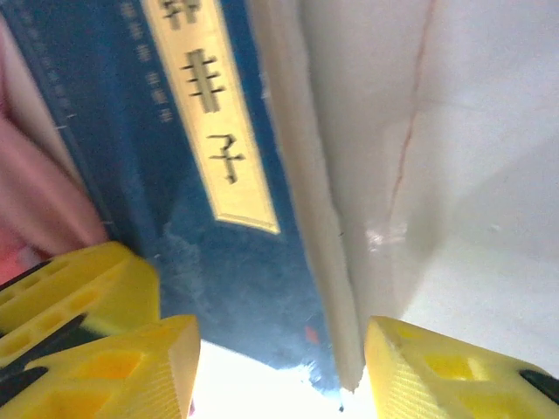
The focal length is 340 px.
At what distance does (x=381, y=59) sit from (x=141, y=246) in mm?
130

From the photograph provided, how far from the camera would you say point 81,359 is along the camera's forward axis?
0.220ft

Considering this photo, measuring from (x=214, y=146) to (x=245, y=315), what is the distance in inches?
2.83

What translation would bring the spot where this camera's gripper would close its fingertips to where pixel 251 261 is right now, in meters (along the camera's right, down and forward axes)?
(-0.010, -0.016, 0.025)

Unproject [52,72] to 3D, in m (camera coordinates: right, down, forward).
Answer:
(-0.090, -0.055, 0.136)

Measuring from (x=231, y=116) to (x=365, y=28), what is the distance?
4.0 cm

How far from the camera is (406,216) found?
98 mm

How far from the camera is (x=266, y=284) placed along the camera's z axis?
0.120m

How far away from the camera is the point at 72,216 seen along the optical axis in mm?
171

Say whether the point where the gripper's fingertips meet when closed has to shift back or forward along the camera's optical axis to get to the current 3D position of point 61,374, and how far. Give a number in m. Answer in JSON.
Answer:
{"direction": "back", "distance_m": 0.032}

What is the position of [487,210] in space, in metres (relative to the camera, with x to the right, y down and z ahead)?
(0.053, 0.000, 0.086)

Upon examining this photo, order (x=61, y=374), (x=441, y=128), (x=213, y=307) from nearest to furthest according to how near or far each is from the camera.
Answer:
(x=61, y=374)
(x=441, y=128)
(x=213, y=307)

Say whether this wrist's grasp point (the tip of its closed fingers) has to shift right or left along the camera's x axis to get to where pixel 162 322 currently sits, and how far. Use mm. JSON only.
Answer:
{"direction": "left", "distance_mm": 30}

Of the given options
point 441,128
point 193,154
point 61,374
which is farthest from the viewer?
point 193,154

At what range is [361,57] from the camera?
83 mm

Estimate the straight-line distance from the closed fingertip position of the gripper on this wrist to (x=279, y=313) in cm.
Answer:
3.1

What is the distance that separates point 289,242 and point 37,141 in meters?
0.152

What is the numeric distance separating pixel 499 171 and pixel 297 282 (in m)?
0.064

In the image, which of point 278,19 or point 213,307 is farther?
point 213,307

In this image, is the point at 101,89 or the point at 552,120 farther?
the point at 101,89

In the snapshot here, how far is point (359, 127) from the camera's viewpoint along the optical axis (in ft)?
0.302

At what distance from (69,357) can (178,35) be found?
8.1 cm

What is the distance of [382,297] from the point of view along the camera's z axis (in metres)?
0.116

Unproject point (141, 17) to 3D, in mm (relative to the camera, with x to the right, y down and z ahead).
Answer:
(-39, -55, 96)

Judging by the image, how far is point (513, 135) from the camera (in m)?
0.076

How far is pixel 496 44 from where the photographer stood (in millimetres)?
70

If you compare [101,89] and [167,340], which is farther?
[101,89]
